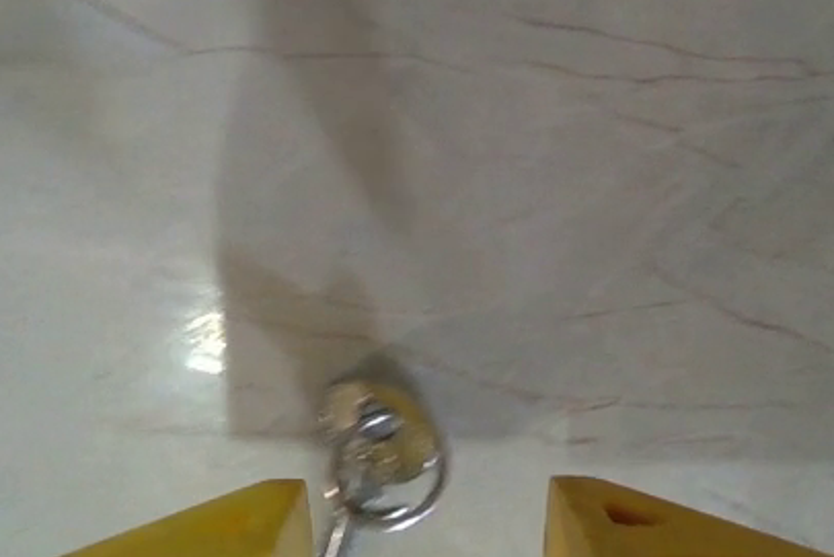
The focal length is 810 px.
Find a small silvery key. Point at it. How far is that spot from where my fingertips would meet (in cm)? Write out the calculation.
Where the fingertips would meet: pixel (426, 523), depth ≈ 9.3 cm
Small silvery key: pixel (378, 430), depth ≈ 10.1 cm
Forward = object depth − fingertip depth = 10.1 − 9.3 = 0.8 cm
Right of the fingertips ≈ -0.6 cm
Down from the fingertips ≈ -0.8 cm
Distance = √(forward² + right² + down²) = √(0.8² + (-0.6)² + (-0.8)²) = 1.3 cm
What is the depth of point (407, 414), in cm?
10.1
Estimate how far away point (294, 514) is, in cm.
8.5
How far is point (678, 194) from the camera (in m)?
0.090
